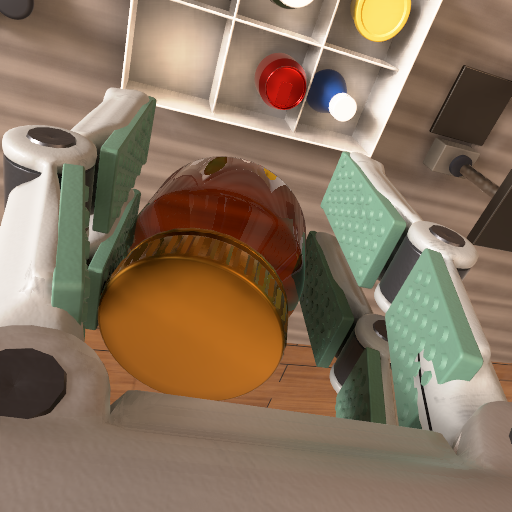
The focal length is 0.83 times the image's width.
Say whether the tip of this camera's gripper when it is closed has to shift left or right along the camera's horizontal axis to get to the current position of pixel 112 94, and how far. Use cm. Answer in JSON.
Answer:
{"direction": "left", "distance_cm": 3.1}

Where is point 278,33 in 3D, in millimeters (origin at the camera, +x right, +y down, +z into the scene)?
(24, -234, 449)

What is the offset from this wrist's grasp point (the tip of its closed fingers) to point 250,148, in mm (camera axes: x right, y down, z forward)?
(-1, -133, 443)

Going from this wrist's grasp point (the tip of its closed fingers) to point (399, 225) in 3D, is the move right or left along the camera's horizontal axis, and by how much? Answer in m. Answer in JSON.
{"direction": "right", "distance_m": 0.040}

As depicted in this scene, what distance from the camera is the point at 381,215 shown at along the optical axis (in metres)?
0.103

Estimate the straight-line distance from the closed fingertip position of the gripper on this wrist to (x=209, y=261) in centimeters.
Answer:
3.7

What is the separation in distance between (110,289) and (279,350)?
4.3cm

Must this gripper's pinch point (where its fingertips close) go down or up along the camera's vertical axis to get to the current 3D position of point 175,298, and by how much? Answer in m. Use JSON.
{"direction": "down", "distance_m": 0.020}

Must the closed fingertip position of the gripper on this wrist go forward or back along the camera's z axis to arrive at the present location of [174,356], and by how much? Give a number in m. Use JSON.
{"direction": "back", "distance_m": 0.019}

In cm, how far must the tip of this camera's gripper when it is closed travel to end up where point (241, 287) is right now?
3.7

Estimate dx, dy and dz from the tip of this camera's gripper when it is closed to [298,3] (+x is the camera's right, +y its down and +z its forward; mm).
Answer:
(49, -240, 296)

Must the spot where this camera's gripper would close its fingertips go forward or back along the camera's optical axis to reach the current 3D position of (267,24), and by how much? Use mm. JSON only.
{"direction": "forward", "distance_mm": 348}

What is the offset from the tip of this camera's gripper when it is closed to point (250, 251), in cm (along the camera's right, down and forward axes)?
(0.5, 0.9, -2.4)

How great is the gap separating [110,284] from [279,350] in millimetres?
43

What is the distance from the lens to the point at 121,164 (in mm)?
88

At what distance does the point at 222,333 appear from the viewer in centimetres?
10.4

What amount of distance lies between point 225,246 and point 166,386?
0.145 ft

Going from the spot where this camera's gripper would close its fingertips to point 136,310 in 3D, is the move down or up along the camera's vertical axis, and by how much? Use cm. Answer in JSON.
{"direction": "down", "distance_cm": 2.4}

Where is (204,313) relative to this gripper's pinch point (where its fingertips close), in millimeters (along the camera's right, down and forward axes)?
(-5, 24, -28)

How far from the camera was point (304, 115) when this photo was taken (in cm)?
55.3
